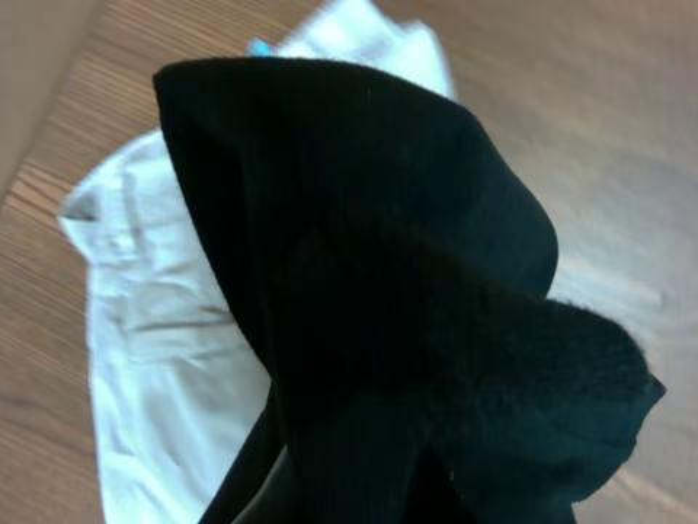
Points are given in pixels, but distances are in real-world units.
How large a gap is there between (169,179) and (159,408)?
0.130 metres

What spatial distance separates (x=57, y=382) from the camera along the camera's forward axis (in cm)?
36.2

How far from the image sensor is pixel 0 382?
365 mm

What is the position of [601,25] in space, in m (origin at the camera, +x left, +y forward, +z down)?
(-0.185, 0.339, -0.174)

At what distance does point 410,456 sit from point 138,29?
0.399 m

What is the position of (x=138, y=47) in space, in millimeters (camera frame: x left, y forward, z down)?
(161, 365, -165)

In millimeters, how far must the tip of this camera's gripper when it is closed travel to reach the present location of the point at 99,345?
228

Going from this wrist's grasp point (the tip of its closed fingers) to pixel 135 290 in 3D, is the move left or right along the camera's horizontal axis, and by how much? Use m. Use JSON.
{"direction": "left", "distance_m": 0.123}

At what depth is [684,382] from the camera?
0.326 meters

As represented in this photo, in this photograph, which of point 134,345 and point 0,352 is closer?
point 134,345

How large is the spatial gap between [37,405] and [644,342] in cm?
45.2

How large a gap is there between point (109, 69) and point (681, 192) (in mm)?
436

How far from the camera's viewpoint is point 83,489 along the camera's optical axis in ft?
1.173

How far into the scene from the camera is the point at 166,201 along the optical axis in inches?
10.96

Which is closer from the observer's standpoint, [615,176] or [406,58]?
[406,58]

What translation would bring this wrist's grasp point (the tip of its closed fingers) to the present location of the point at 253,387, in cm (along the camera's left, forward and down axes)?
(5.1, 15.2, 3.1)

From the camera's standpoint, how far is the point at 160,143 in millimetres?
295

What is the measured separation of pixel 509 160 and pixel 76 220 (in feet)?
0.958

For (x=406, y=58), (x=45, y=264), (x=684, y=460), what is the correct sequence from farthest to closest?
(x=45, y=264) → (x=684, y=460) → (x=406, y=58)

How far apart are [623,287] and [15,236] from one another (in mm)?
456

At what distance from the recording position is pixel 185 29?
14.28 inches

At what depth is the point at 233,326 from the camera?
254 millimetres

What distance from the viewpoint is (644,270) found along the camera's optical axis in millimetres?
330

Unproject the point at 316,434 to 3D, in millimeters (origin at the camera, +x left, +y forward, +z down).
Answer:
(5, 78, 29)

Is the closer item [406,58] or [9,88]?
[406,58]

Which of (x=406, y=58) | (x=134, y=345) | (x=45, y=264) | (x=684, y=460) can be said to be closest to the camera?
(x=406, y=58)

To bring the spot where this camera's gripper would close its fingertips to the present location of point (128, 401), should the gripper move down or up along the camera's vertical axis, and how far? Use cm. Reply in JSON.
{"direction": "down", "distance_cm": 4.3}
